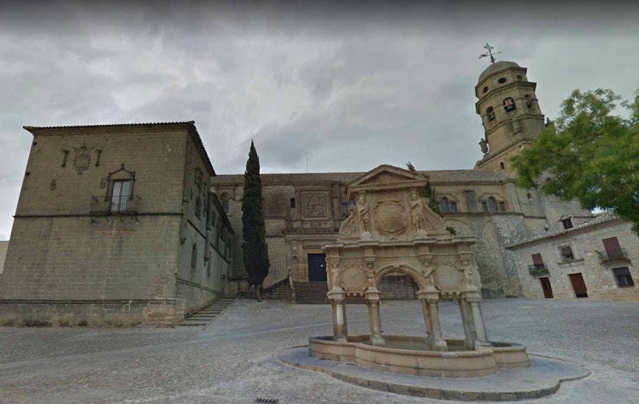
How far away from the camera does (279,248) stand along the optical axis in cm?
2755

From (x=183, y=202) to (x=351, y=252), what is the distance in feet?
35.6

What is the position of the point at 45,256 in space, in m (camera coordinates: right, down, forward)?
(-13.14, 2.60, 14.59)

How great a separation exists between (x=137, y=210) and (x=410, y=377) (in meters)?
14.6

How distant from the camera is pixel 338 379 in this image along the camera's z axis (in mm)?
5629

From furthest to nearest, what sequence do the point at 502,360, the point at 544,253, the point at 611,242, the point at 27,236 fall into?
the point at 544,253 → the point at 611,242 → the point at 27,236 → the point at 502,360

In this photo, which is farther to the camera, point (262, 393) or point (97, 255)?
point (97, 255)

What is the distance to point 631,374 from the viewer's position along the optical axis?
5.81 metres

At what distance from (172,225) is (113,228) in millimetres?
2933

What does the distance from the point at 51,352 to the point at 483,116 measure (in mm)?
42731

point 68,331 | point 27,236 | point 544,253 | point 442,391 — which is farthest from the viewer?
point 544,253

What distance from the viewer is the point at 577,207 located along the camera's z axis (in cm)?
3030

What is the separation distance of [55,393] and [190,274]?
11.1 meters

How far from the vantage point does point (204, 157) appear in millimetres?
19562

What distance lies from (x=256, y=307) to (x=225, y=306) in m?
1.87

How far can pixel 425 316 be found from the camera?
739cm

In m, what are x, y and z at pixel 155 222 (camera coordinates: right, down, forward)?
(-8.00, 1.00, 14.86)

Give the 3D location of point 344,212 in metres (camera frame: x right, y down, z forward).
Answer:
(2.44, 1.09, 30.22)

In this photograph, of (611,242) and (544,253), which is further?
(544,253)

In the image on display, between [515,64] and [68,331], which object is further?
[515,64]

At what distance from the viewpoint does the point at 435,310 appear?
23.2ft

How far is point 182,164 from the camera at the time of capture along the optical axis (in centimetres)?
1602

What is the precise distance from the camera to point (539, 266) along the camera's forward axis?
25.4m
